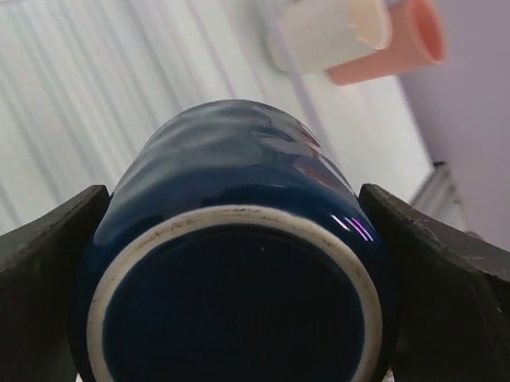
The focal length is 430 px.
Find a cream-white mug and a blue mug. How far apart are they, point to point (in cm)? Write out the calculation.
Cream-white mug: at (338, 25), depth ≈ 40.0 cm
Blue mug: at (235, 282), depth ≈ 9.4 cm
Offset in the image plane ≈ 17.0 cm
Depth offset = 40.0 − 9.4 = 30.6 cm
Straight-line distance = √(offset in the image plane² + depth offset²) = √(17.0² + 30.6²) = 35.0 cm
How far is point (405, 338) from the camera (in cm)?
10.8
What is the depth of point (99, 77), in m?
0.33
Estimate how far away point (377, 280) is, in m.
0.10
